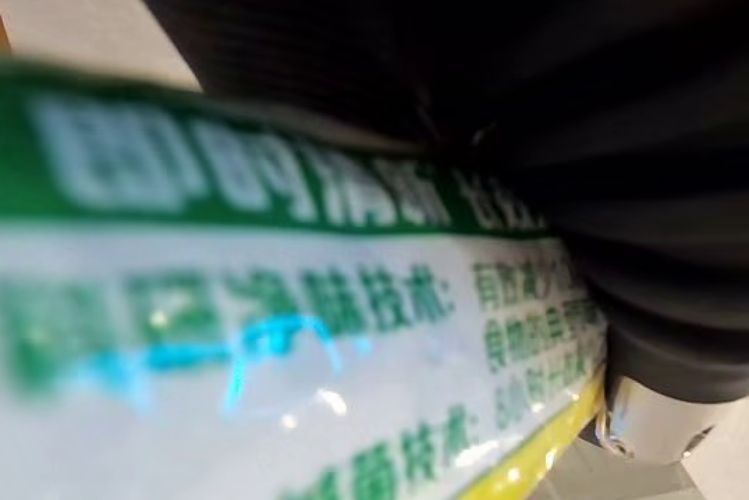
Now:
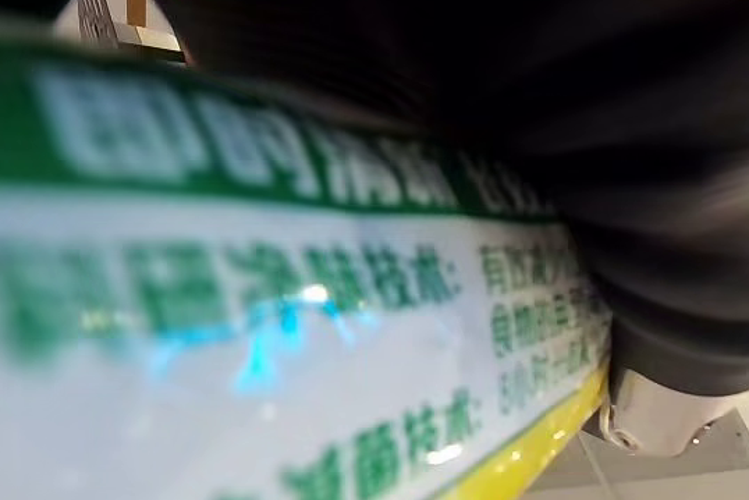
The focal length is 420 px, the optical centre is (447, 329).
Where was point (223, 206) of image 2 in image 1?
moved
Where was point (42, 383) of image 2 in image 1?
moved
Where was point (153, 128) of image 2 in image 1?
moved
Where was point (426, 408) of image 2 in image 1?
moved
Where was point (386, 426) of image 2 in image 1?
moved
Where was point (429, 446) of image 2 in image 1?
moved
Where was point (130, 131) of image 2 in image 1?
moved
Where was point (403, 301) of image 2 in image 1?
moved
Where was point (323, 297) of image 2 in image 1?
moved
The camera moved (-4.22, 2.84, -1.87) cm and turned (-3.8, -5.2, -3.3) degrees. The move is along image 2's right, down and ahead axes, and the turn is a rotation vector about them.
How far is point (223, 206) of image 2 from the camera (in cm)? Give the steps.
In image 1: it moved, so can't triangulate
Depth by eye ≈ 4.4 cm
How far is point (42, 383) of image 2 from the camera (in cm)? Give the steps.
In image 1: it moved, so can't triangulate
Depth by eye ≈ 3.6 cm
